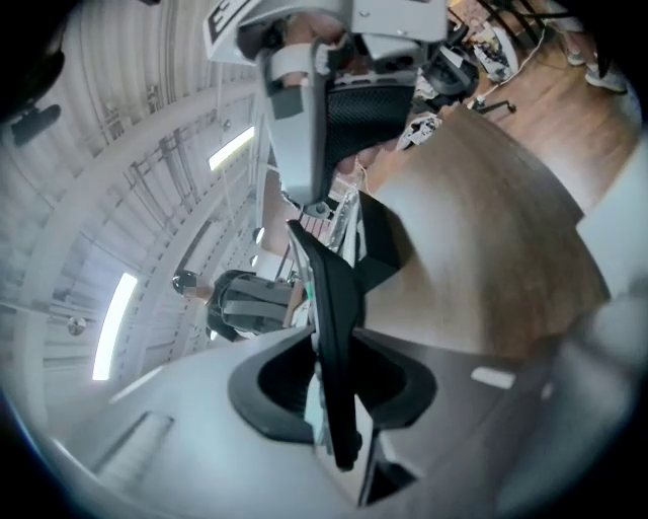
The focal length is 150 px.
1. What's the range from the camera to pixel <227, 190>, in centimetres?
I'd estimate 264.9 centimetres.
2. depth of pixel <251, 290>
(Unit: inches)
28.0 inches or so.
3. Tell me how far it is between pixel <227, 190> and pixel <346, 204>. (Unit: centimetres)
That's roughly 325.0 centimetres.
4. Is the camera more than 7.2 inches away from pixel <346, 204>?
Yes.
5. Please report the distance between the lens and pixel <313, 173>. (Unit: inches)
Pixel <313, 173> sits about 3.7 inches away.
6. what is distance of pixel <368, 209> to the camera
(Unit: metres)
That's 0.368 metres.
